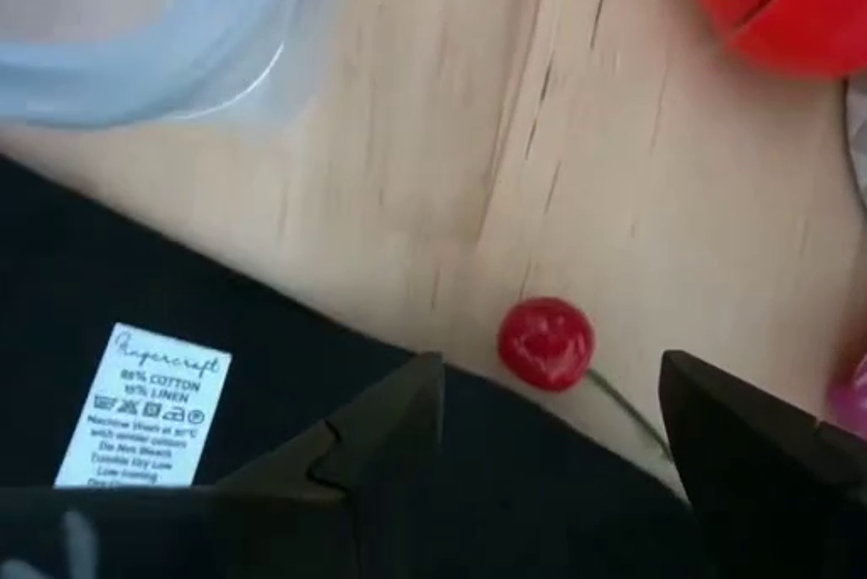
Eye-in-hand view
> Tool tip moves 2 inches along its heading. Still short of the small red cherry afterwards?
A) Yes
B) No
B
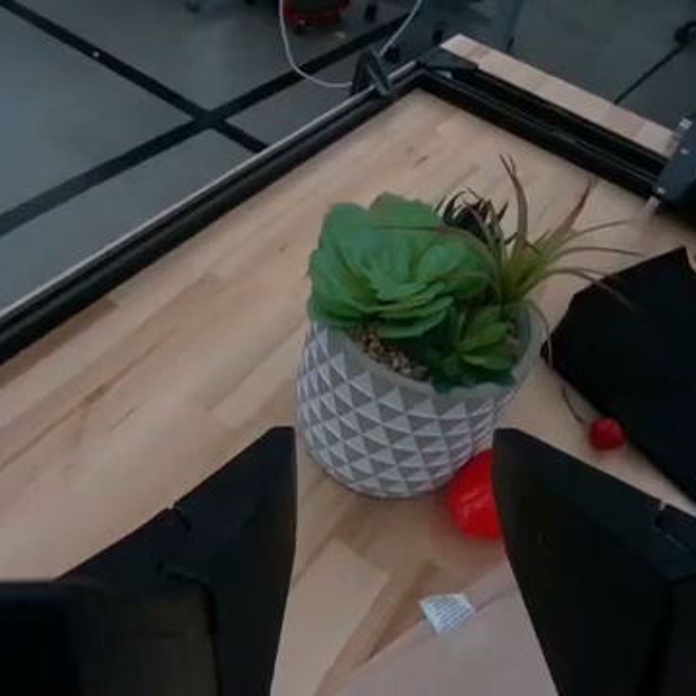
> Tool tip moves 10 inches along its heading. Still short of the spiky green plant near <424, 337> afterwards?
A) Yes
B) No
B
